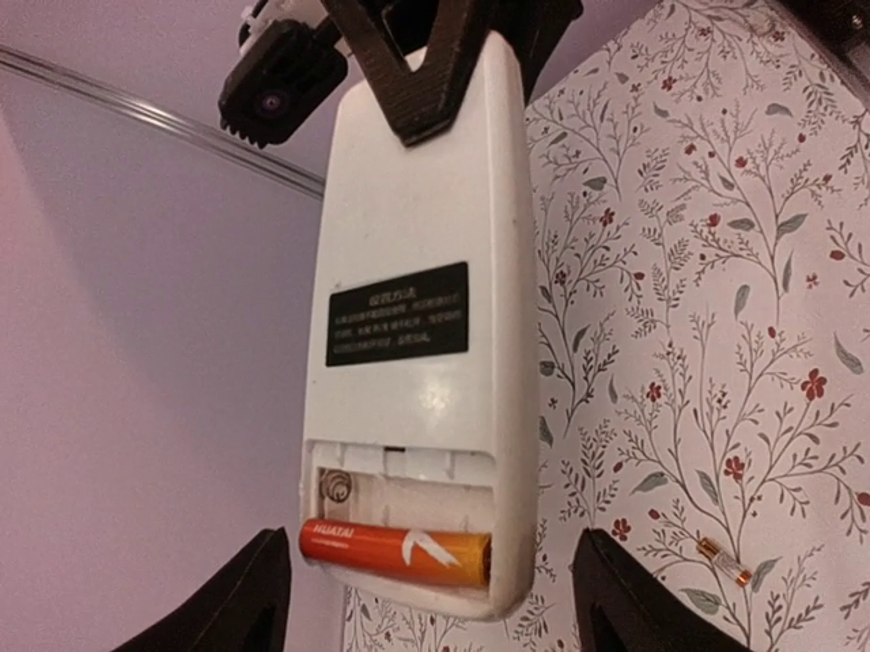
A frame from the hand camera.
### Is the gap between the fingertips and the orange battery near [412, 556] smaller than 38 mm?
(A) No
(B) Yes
(B)

